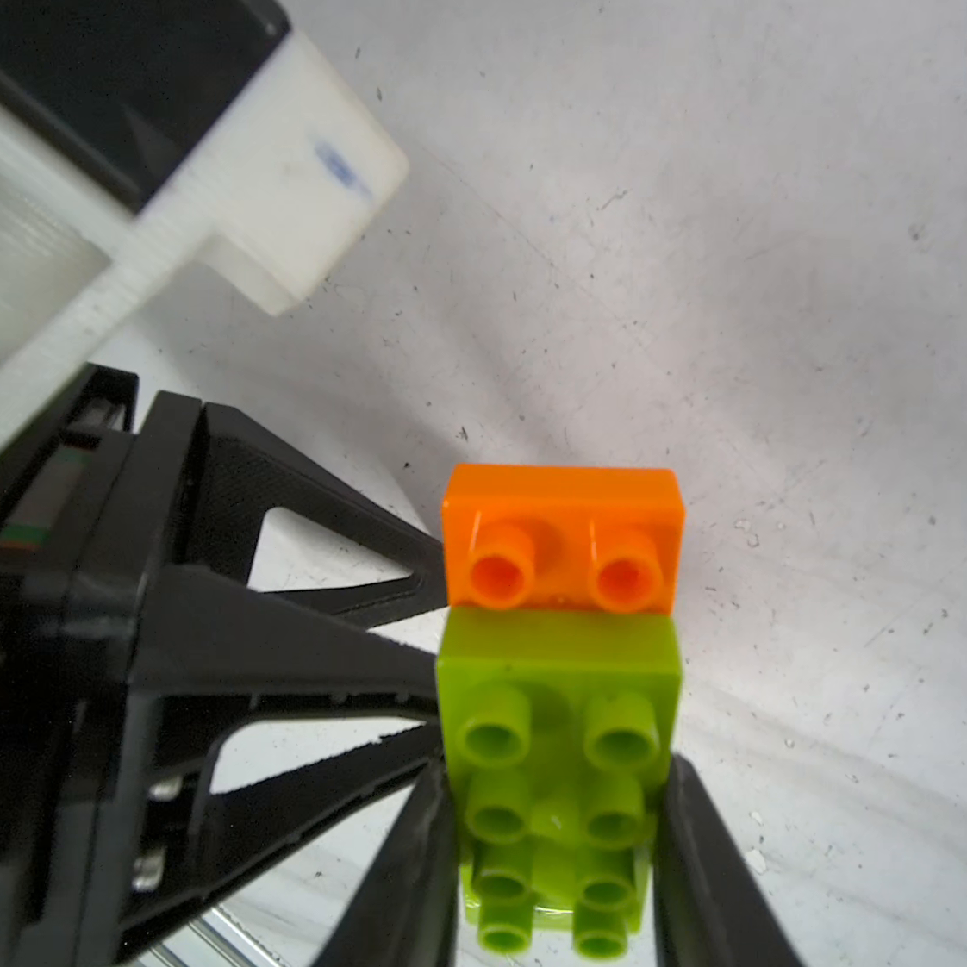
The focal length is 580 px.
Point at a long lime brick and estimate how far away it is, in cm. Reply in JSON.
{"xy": [558, 714], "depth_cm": 7.9}
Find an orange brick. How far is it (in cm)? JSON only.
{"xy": [563, 535], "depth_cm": 8.0}
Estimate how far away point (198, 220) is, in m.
0.076
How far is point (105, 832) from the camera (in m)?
0.082
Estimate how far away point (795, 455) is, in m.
0.152
